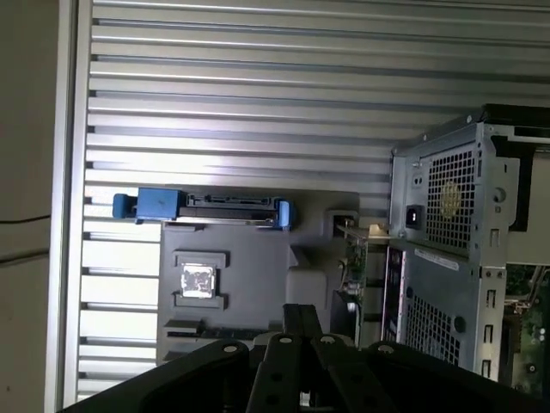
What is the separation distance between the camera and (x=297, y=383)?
84mm

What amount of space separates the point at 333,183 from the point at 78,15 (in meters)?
0.340

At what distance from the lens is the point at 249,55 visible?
14.82 inches

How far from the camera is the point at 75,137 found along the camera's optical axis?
37.7cm

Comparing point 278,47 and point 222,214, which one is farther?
point 278,47

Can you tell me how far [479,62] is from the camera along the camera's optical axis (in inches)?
14.89

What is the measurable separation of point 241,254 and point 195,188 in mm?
89

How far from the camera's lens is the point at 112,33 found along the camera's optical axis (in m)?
0.375

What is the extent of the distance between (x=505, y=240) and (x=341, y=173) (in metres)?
0.193

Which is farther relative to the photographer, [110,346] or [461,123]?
[110,346]

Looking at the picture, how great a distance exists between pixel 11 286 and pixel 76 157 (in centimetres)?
114.2

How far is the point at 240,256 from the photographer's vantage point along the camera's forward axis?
0.371 metres

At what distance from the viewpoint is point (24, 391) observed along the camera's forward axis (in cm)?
121.2

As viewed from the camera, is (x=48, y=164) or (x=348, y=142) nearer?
(x=348, y=142)

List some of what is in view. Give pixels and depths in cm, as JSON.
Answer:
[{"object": "ram", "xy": [224, 333], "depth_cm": 36.1}]

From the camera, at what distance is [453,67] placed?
0.378m

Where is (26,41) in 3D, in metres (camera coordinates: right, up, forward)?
(-0.883, 0.597, 1.189)

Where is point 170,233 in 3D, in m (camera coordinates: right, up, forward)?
(-0.114, -0.025, 0.370)
